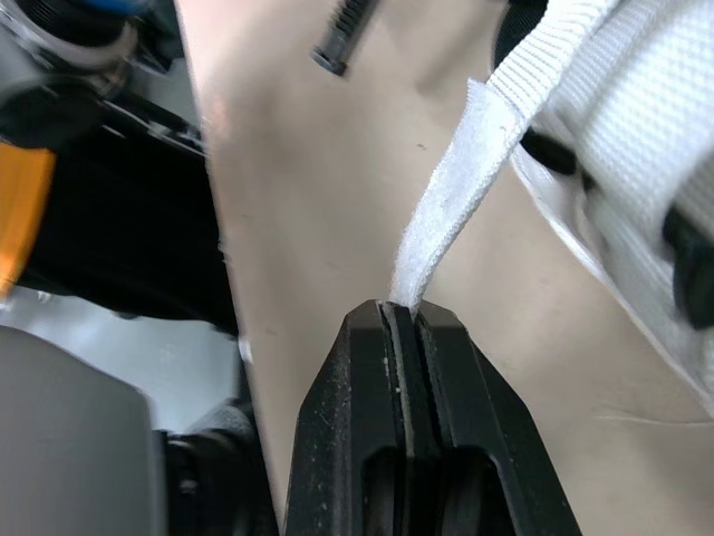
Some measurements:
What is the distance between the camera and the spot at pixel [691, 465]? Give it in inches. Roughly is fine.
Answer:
4 in
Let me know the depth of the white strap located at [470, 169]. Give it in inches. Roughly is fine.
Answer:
3 in
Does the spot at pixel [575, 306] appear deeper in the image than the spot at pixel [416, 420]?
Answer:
yes
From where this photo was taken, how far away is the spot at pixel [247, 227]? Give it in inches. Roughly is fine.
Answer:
9 in
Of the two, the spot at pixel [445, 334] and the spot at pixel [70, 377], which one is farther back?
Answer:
the spot at pixel [70, 377]
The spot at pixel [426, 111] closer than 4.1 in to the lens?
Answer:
no
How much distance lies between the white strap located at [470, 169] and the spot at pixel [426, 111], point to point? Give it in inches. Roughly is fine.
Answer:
4 in
